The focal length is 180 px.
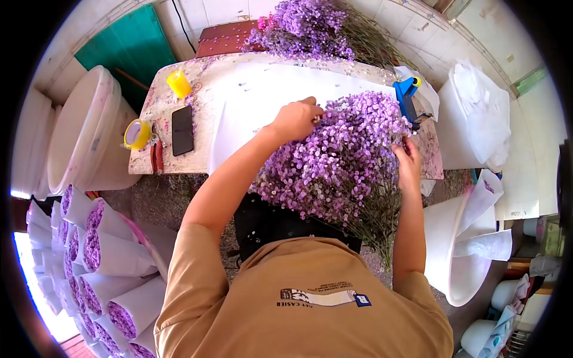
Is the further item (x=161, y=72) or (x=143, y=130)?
(x=161, y=72)

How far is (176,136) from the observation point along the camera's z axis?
4.976 ft

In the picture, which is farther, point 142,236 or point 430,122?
point 430,122

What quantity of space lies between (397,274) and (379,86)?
649mm

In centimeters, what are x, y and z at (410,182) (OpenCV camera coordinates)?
(27.2, -0.9, 36.2)

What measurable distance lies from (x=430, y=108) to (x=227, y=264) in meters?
1.398

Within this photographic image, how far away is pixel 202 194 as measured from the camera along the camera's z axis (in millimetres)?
286

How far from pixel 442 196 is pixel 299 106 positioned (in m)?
1.764

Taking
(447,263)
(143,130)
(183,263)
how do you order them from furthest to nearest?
(447,263) > (143,130) > (183,263)

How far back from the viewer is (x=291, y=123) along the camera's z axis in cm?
34.1

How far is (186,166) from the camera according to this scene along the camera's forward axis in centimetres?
48.1

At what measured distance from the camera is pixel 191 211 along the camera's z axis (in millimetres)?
279

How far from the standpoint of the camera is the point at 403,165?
364 mm

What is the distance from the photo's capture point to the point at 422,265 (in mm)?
347

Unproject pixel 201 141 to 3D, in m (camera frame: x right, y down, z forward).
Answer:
(-0.274, -0.134, 0.492)

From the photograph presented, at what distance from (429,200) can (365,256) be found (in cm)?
80.5

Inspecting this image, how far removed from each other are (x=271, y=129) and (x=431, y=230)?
109.7 centimetres

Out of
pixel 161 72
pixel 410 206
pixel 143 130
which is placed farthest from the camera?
pixel 161 72

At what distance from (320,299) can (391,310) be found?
115 millimetres

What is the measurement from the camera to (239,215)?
561 mm

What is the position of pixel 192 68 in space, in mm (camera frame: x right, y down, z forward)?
(-391, -459, 529)

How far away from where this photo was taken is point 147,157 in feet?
1.545
